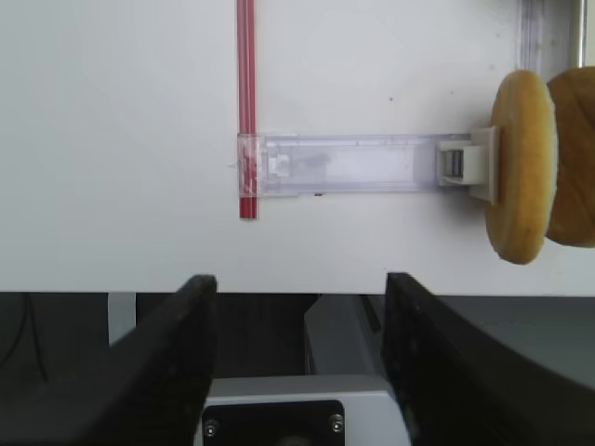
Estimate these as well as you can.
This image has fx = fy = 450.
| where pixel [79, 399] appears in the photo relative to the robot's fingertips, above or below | below |
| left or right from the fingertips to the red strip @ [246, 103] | left |
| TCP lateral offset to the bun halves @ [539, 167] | right: 9 centimetres |
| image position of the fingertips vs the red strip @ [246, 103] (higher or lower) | lower |
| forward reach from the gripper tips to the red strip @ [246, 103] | 18 centimetres |
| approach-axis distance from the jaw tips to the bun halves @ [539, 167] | 7 centimetres |
